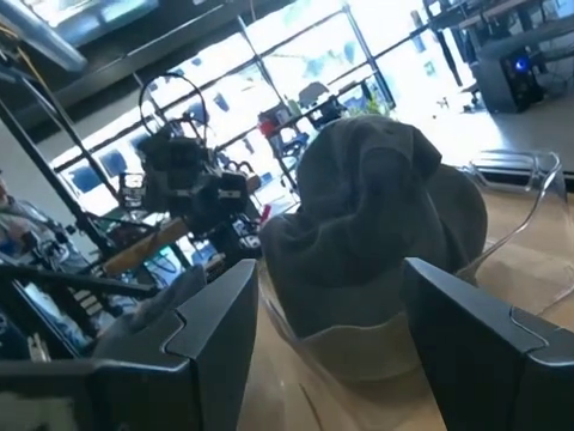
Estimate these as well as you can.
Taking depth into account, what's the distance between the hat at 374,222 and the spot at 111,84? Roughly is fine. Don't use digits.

three hundred seventy-seven centimetres

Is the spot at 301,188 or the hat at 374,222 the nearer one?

the hat at 374,222

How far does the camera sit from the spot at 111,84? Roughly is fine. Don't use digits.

three hundred forty-nine centimetres

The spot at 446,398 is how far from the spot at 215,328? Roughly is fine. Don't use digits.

five centimetres

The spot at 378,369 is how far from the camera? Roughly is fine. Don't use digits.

thirty centimetres

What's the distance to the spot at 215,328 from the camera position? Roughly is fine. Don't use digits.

seven centimetres

